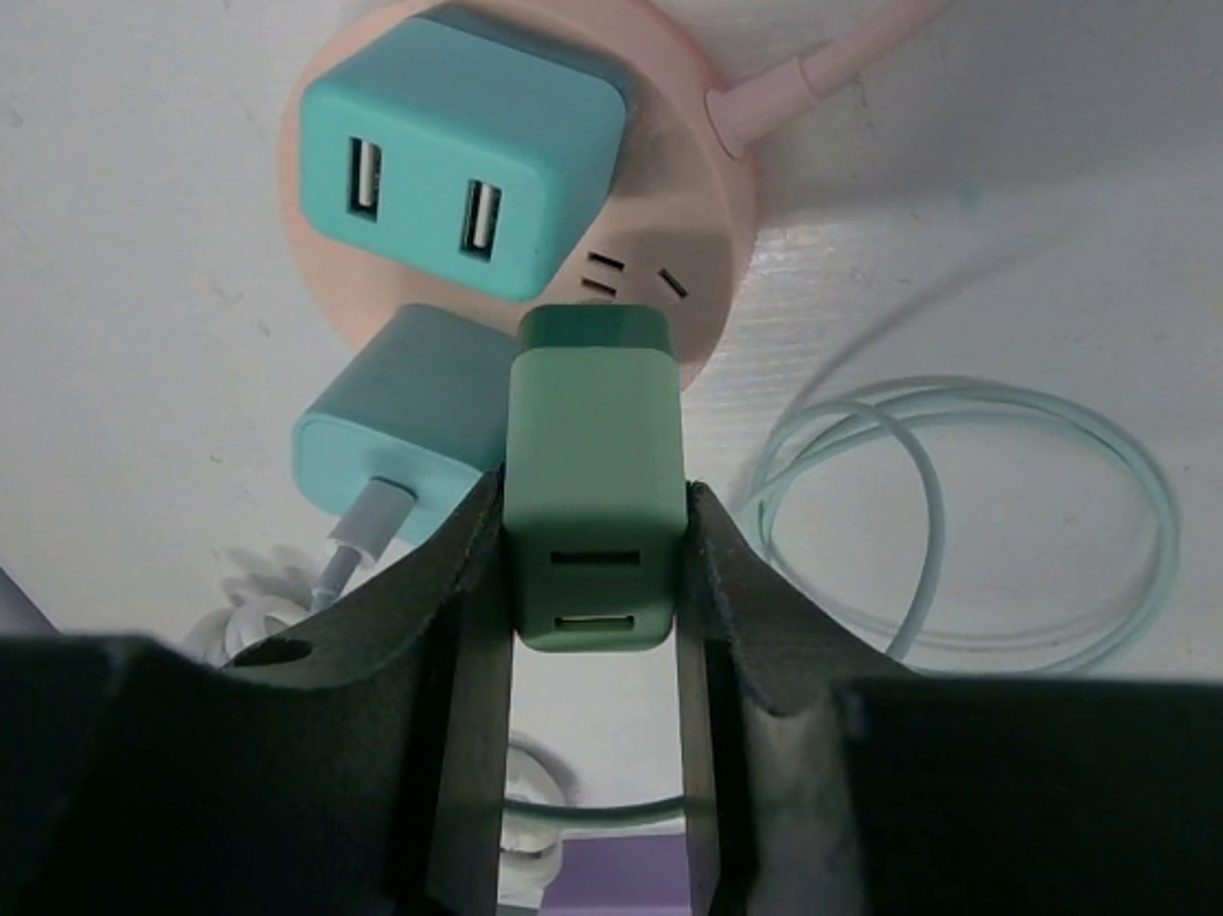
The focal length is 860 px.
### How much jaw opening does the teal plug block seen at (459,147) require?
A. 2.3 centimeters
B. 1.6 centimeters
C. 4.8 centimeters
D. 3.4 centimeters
C

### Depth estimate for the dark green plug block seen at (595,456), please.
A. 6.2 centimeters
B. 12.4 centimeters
B

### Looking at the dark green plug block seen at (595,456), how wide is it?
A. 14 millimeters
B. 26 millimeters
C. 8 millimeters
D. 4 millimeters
B

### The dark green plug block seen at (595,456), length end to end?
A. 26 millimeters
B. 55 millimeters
B

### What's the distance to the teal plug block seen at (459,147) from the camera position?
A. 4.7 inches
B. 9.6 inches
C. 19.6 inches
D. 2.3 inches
A

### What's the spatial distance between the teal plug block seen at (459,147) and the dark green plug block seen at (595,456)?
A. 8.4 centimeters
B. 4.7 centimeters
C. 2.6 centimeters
B

